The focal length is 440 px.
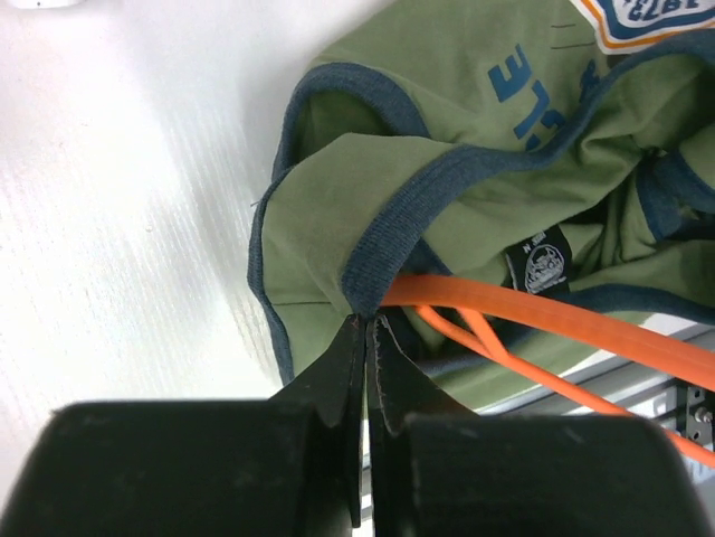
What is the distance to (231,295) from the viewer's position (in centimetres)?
22.5

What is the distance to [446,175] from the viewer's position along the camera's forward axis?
15.0cm

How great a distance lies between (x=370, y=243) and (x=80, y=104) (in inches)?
5.80

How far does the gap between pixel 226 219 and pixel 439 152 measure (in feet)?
0.373

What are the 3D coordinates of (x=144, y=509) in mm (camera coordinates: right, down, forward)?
(-15, 17, 30)

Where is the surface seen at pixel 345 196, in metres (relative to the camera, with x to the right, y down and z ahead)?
(-0.006, -0.025, 0.150)

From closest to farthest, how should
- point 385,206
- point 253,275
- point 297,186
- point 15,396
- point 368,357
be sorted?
point 368,357, point 385,206, point 297,186, point 253,275, point 15,396

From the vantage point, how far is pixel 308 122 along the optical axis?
0.631 ft

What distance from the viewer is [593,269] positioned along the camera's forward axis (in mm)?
237

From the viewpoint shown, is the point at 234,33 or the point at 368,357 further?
the point at 234,33

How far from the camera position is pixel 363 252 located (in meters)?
0.136

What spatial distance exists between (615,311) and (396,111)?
155 millimetres

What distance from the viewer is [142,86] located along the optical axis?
0.627 ft

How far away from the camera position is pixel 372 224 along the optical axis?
5.48 inches

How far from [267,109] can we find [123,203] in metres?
0.080

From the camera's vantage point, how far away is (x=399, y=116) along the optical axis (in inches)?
6.84

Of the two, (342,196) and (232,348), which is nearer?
(342,196)

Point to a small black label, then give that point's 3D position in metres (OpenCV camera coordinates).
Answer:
(540,266), at (0.084, -0.001, 0.205)
